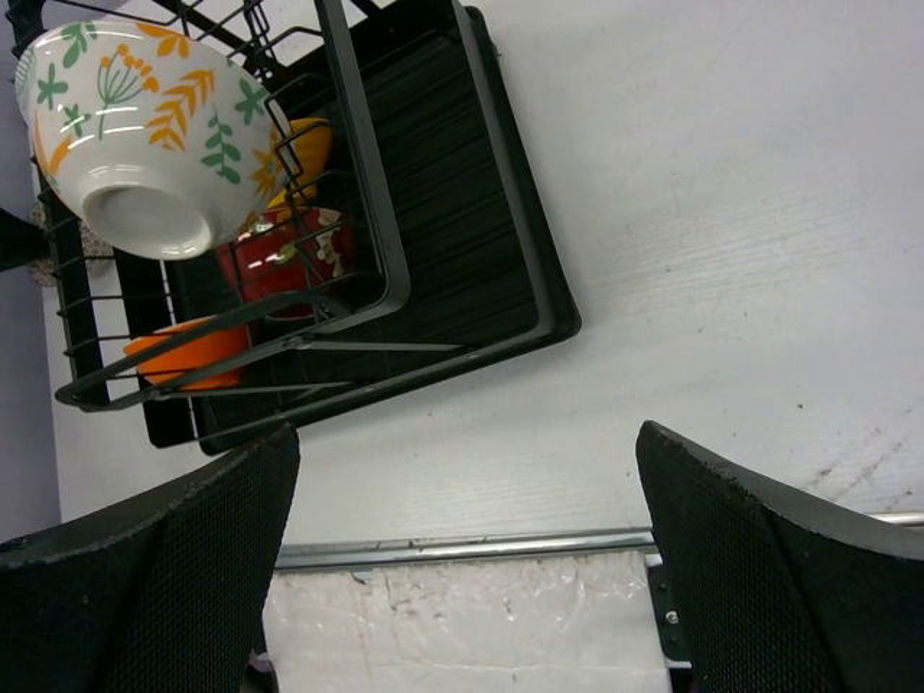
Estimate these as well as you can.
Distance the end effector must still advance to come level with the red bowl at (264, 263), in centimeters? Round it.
approximately 24 cm
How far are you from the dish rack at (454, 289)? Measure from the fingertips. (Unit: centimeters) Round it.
approximately 35 cm
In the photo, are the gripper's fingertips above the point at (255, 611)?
yes
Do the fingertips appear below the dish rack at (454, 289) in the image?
yes
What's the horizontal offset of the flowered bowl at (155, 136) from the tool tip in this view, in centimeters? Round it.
12 cm to the left
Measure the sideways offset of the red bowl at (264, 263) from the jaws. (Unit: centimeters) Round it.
15 cm to the left
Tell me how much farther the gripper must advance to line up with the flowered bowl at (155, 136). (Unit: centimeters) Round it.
approximately 13 cm
